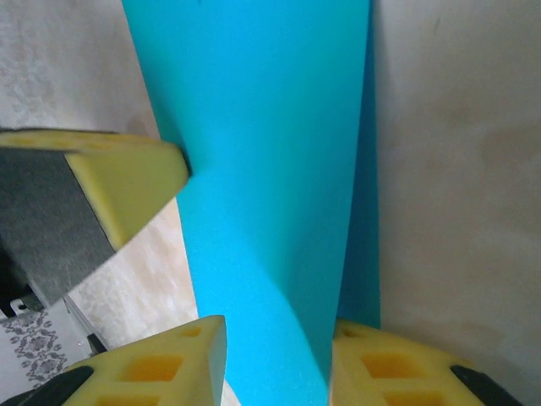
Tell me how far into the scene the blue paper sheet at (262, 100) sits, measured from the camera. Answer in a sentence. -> From the viewpoint of this photo, the blue paper sheet at (262, 100) is 8.9 centimetres away.
